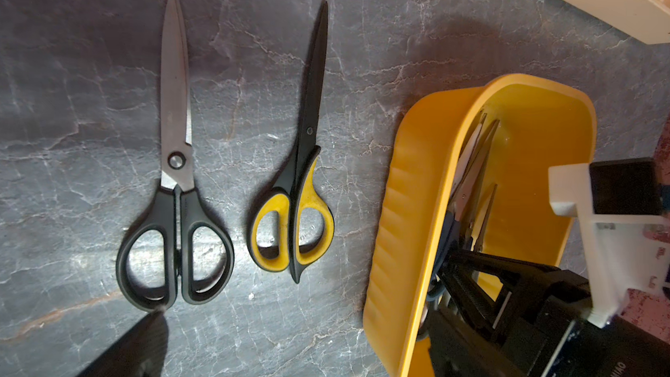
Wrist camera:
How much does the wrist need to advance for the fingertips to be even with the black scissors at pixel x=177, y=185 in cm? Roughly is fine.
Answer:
around 8 cm
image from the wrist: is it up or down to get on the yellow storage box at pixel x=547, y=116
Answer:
up
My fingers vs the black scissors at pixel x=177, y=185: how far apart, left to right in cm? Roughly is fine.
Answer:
left 7 cm
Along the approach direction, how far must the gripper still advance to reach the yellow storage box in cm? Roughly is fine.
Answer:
around 16 cm
